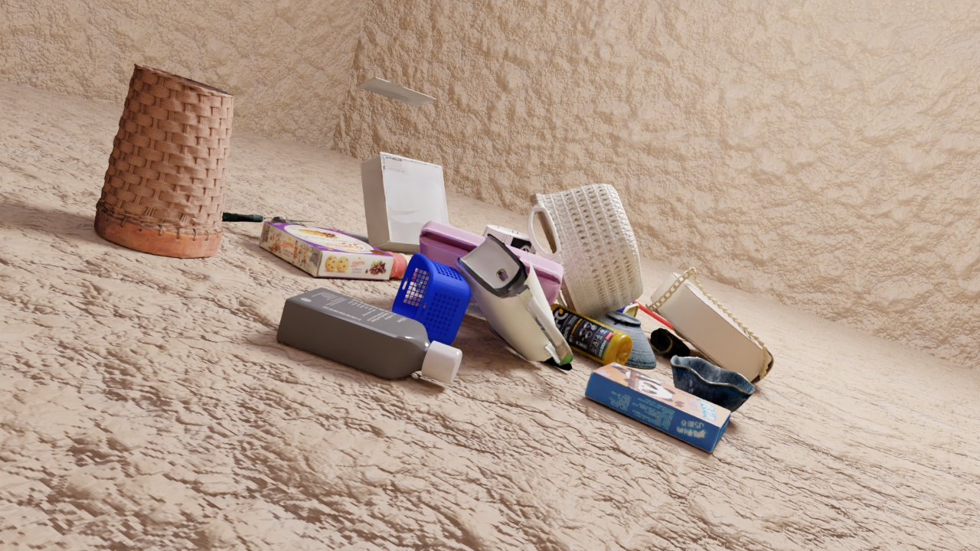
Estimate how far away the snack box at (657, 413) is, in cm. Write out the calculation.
Edges: (591, 374), (723, 433)
True span ≈ 16.7 cm
Span in pixels = √((723 − 591)² + (433 − 374)²) = 145 px
Focal length ≈ 700 px
Distance from the camera = focal length × true span / span in pixels = 700 × 16.7 / 145 = 80.6 cm
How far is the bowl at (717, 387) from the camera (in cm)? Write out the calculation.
Edges: (670, 359), (752, 394)
True span ≈ 11.4 cm
Span in pixels = √((752 − 670)² + (394 − 359)²) = 89 px
Distance from the camera = focal length × true span / span in pixels = 700 × 11.4 / 89 = 89.7 cm
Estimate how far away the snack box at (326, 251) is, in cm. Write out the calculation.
Edges: (259, 243), (393, 264)
True span ≈ 20.4 cm
Span in pixels = √((393 − 259)² + (264 − 243)²) = 136 px
Distance from the camera = focal length × true span / span in pixels = 700 × 20.4 / 136 = 105.0 cm
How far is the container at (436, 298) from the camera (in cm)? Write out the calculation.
Edges: (456, 269), (428, 338)
True span ≈ 8.8 cm
Span in pixels = √((456 − 428)² + (338 − 269)²) = 74 px
Distance from the camera = focal length × true span / span in pixels = 700 × 8.8 / 74 = 83.2 cm
